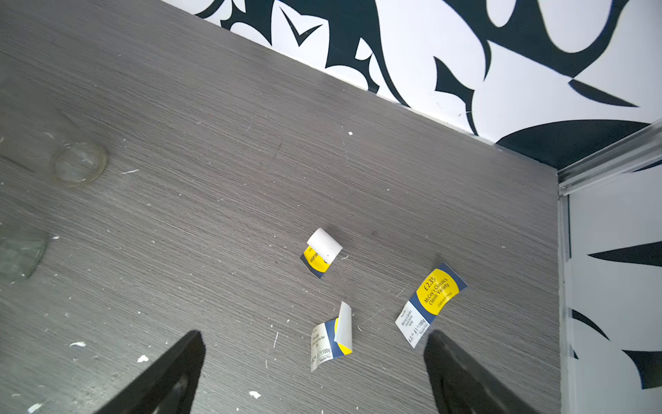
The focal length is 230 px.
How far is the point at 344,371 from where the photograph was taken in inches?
11.17

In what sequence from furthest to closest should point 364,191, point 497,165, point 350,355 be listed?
1. point 497,165
2. point 364,191
3. point 350,355

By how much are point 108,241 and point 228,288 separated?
0.567 feet

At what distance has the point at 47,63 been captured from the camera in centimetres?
40.8

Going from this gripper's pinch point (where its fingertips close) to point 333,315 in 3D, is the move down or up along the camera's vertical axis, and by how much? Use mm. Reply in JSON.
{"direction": "down", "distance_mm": 80}

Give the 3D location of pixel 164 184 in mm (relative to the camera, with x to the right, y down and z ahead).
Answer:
(-231, -34, 348)

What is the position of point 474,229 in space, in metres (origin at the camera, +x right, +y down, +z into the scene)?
(0.251, 0.032, 0.373)

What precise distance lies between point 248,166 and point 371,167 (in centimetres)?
20.5

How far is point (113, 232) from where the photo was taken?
316 millimetres

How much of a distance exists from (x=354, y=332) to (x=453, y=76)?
1.398 ft

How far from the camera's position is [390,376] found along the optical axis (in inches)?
11.26

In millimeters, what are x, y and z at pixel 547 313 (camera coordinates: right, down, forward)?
(334, 142, 337)

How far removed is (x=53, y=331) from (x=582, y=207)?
0.806 metres

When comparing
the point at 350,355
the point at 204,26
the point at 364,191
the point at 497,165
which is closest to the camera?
the point at 350,355

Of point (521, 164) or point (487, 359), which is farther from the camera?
point (521, 164)

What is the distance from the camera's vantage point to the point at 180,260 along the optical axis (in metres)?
0.312

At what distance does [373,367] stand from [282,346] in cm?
11.6

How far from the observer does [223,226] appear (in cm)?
33.3

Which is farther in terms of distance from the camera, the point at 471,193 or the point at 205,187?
the point at 471,193

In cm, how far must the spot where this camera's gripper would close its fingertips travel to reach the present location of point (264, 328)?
22.8

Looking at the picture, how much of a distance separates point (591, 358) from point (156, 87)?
0.779 meters

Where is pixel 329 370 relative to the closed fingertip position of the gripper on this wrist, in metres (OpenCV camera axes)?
(0.012, 0.133, 0.188)

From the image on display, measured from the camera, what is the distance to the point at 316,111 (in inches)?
16.91

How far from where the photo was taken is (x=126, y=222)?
1.059 ft

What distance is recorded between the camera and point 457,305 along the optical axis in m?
0.326

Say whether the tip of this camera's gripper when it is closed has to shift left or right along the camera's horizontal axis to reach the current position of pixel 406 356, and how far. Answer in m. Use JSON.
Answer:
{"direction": "right", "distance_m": 0.112}
